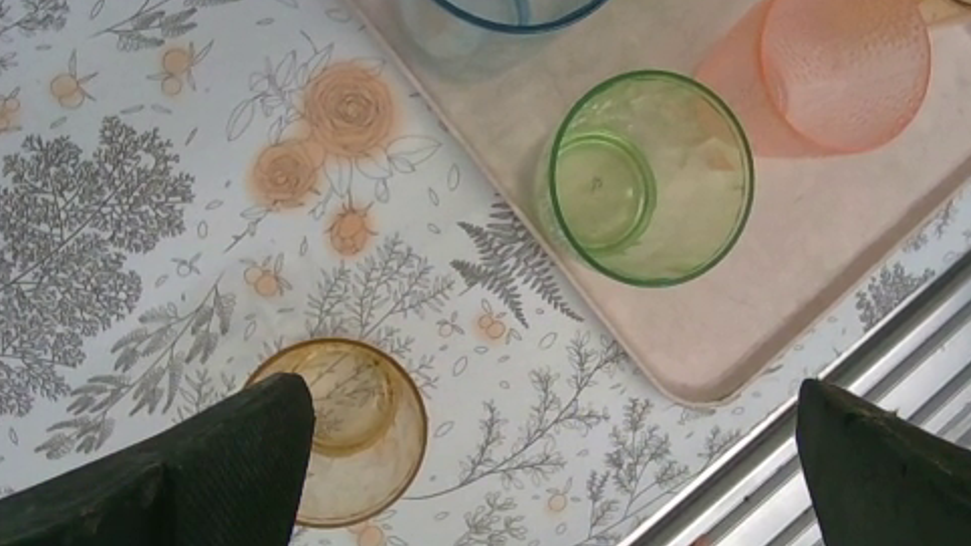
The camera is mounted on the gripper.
Give the along-axis distance from the fingertip plane to the pink tumbler seen at (845, 51).
Answer:
about 7.5 inches
sideways move needed to align with the pink tumbler seen at (845, 51)?
Answer:
right: 4.5 inches
